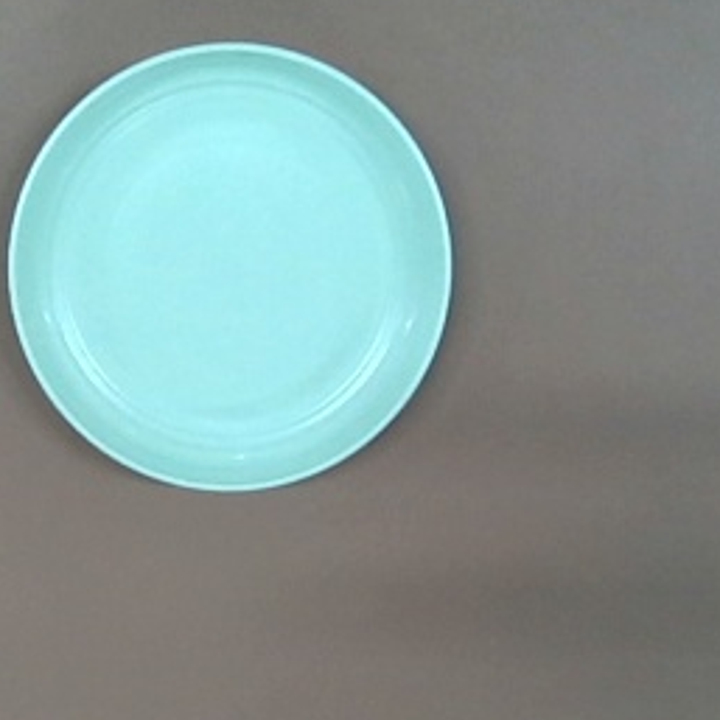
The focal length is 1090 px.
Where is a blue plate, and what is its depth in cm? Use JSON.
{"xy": [231, 245], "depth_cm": 50.2}
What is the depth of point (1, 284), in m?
0.51
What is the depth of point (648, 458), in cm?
54.3
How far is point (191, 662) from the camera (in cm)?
57.3
